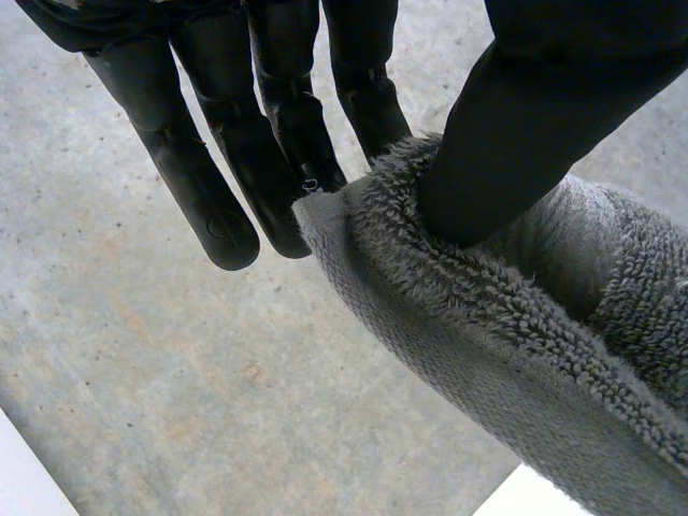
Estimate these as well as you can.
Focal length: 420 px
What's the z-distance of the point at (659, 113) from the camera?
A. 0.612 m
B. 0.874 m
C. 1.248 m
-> B.
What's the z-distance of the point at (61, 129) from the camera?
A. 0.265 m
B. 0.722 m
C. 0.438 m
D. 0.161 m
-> B.
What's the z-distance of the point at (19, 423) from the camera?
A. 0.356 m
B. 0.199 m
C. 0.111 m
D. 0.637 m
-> D.
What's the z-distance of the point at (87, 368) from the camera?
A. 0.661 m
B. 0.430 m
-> A.
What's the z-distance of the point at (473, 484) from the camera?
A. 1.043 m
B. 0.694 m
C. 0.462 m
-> B.
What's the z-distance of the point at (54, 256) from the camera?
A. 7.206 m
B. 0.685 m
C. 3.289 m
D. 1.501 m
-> B.
